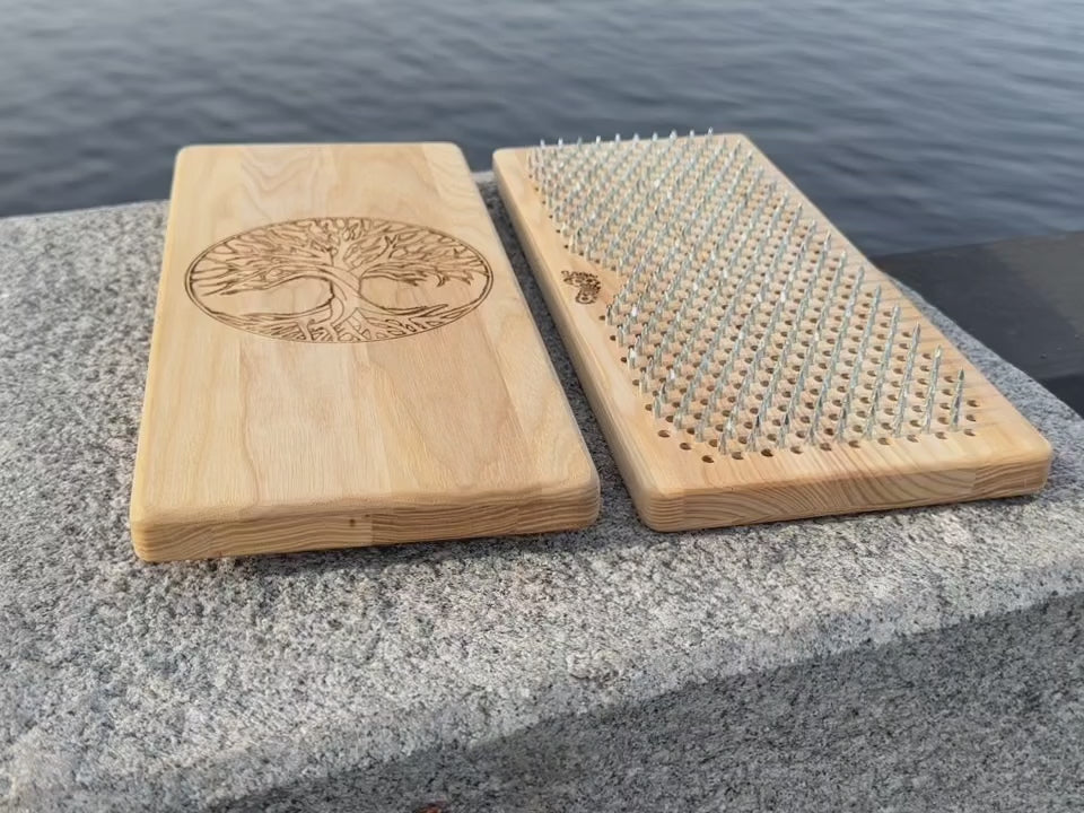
depth of the point at [666, 247]: 808 millimeters
camera range to the sadhu board at [344, 364]: 697 millimeters
viewer distance to the board with nails at [751, 340]: 736 millimeters
